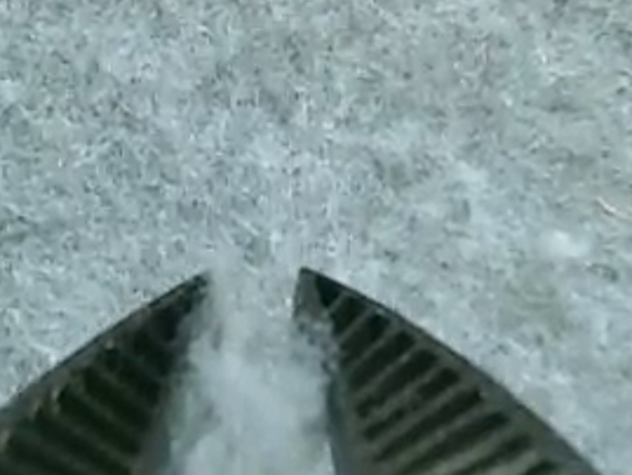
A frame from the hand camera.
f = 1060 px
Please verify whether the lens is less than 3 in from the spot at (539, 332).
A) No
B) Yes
A) No
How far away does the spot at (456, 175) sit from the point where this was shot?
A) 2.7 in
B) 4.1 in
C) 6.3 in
C) 6.3 in
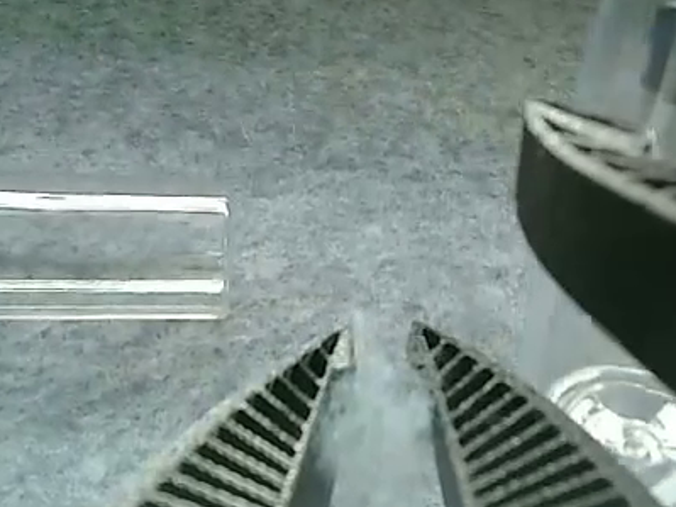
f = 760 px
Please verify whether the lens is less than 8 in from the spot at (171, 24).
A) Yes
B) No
B) No
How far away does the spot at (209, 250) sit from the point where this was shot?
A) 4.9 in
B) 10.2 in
B) 10.2 in
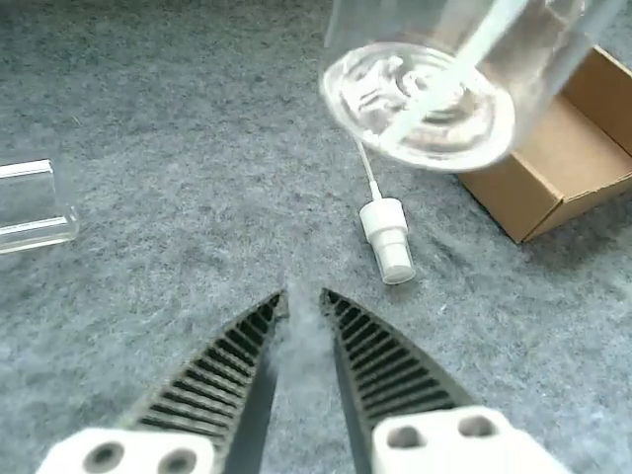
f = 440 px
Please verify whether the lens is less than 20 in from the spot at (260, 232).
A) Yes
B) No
A) Yes
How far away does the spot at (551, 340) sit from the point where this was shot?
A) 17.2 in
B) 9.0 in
B) 9.0 in
